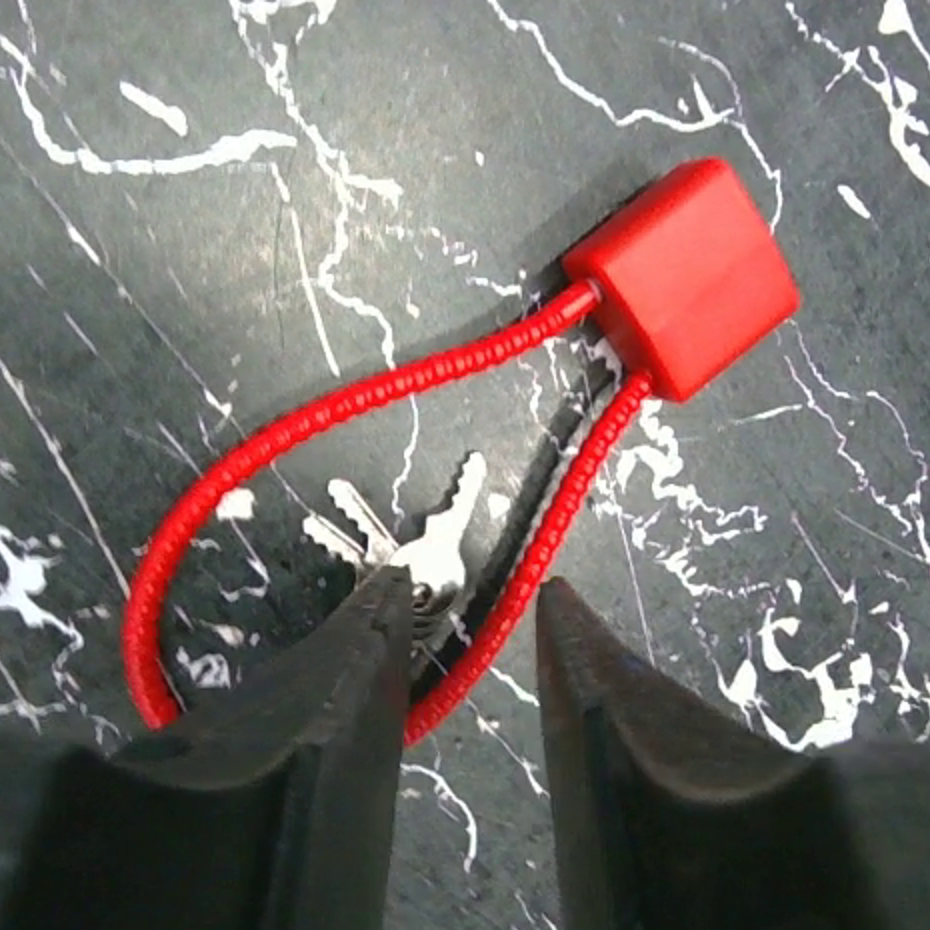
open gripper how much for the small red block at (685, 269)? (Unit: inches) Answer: about 1.3 in
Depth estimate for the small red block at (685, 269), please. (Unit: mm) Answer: about 151 mm
